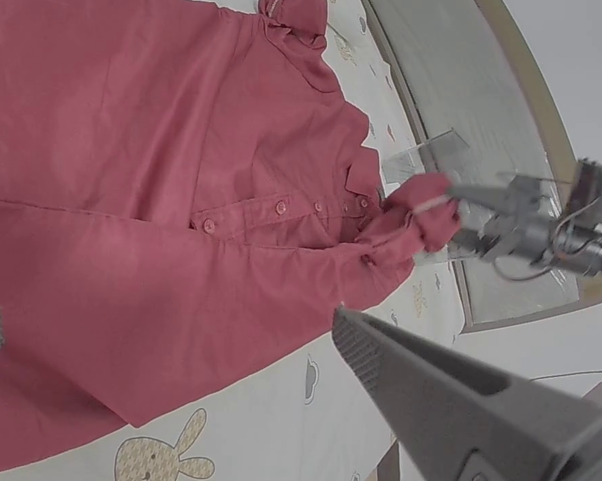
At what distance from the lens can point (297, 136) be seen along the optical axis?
0.40m

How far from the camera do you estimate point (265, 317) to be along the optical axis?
28.6 centimetres

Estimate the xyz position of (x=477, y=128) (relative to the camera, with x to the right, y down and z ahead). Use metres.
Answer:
(0.530, -0.286, 1.012)

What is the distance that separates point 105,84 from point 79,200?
0.290ft

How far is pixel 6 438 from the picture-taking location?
0.399 feet

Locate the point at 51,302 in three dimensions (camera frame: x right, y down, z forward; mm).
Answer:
(-118, 38, 149)

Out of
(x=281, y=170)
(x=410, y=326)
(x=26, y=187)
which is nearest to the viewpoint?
(x=26, y=187)

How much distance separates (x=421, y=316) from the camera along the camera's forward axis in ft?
2.42

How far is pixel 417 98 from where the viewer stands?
3.572ft

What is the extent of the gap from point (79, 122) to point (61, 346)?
0.14 meters

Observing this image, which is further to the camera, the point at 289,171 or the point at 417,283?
the point at 417,283

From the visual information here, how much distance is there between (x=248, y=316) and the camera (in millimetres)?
269

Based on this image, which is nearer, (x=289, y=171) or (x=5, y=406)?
(x=5, y=406)

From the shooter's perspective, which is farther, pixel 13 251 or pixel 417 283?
pixel 417 283

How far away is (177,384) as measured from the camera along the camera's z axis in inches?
8.02

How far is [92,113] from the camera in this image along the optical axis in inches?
7.50

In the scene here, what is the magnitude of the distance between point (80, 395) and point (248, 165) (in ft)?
0.74

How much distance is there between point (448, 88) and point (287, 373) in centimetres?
100.2

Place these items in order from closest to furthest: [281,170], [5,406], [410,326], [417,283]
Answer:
[5,406] → [281,170] → [410,326] → [417,283]

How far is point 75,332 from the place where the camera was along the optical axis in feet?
0.51

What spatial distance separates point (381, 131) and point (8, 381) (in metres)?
0.78

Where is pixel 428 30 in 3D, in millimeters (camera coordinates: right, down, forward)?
(450, -619, 1031)

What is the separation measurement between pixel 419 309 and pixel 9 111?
743mm
